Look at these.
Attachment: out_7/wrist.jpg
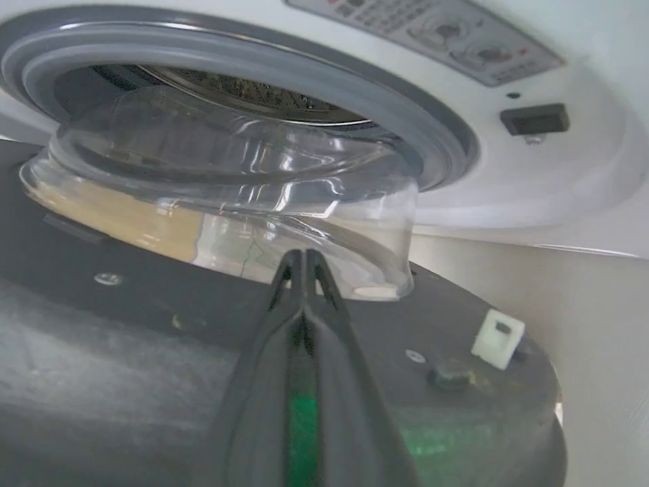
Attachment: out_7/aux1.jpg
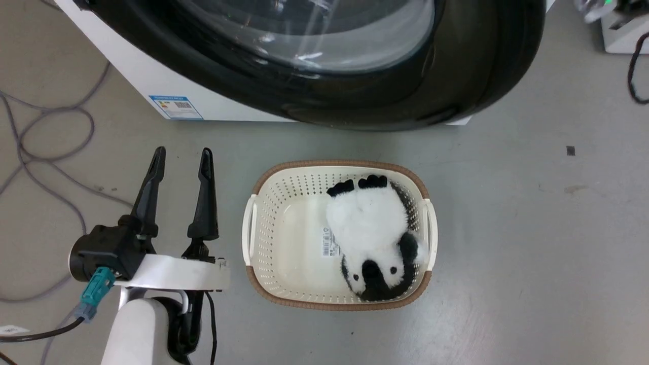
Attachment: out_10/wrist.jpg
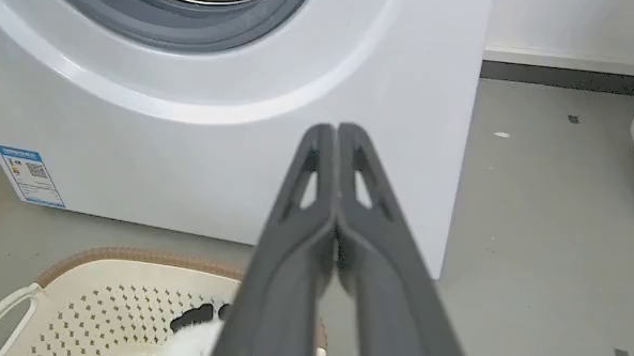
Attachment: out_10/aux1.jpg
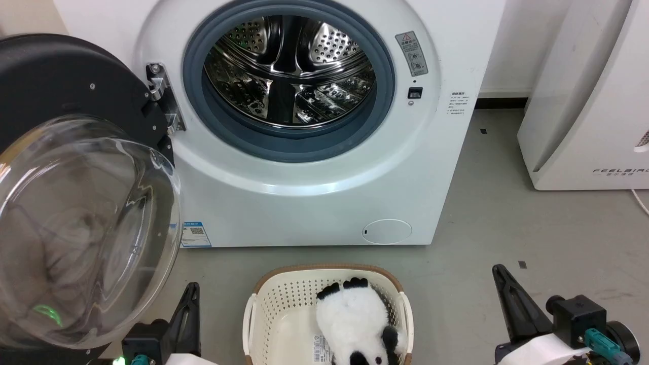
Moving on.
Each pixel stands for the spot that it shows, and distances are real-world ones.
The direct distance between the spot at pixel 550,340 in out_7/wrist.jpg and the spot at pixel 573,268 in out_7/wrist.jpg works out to 114 mm.
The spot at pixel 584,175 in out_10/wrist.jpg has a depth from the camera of 835 mm.
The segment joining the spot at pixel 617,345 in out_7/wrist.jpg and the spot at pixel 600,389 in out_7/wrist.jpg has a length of 67 mm.
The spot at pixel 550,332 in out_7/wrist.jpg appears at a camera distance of 525 mm.
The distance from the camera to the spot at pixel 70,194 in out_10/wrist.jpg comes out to 735 mm.
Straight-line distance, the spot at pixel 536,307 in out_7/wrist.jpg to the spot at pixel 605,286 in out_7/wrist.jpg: 93 mm.
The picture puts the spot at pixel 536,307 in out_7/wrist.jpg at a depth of 540 mm.
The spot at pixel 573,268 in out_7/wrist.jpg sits 515 mm from the camera.
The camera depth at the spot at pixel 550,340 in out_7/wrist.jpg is 524 mm.
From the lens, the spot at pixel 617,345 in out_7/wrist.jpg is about 476 mm away.
